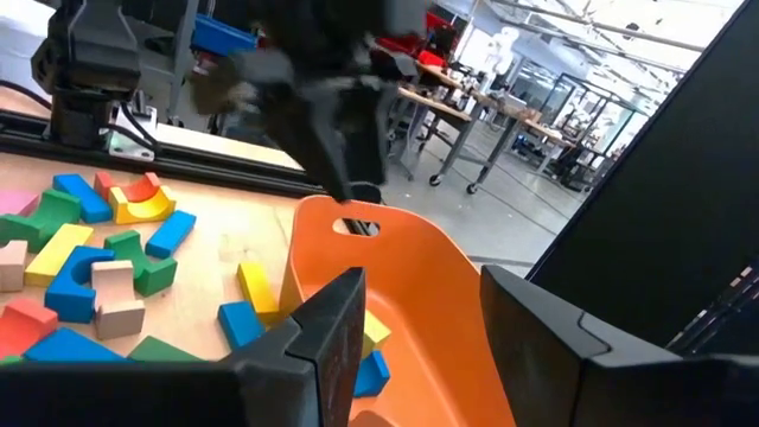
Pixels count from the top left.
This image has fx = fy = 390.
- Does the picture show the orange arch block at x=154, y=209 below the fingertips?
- no
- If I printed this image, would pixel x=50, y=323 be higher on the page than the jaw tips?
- no
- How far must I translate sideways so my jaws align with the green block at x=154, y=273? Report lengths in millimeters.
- 215 millimeters left
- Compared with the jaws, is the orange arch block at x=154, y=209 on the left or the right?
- left
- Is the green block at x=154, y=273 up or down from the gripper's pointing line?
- down
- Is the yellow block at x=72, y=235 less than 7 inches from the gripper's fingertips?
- no
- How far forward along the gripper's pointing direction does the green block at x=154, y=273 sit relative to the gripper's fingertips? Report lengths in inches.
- roughly 8.1 inches
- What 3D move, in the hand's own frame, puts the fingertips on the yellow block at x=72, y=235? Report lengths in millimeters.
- 293 millimeters left / 83 millimeters down / 221 millimeters forward
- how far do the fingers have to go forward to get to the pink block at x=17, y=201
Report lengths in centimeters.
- roughly 24.2 centimeters
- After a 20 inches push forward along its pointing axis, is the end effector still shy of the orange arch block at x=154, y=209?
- no
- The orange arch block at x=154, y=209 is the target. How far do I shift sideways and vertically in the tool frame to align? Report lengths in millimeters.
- 271 millimeters left / 91 millimeters down
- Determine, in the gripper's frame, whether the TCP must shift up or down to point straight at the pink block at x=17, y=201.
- down
